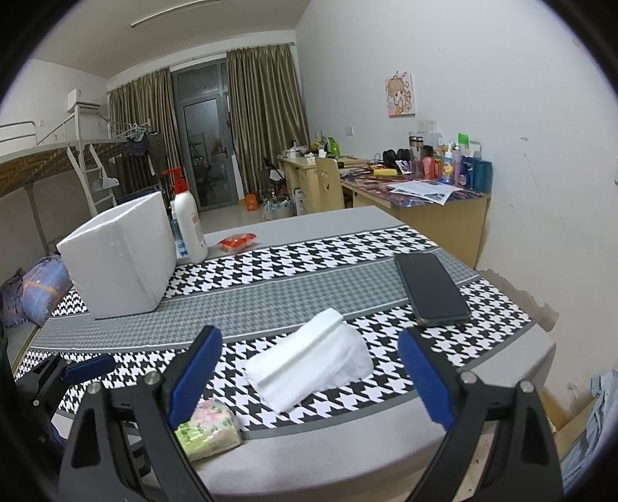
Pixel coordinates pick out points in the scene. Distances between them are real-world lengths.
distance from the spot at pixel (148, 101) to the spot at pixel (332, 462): 14.7 feet
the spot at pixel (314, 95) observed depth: 8.9 feet
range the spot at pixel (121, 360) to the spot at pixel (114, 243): 0.5 feet
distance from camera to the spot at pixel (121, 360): 0.7 feet
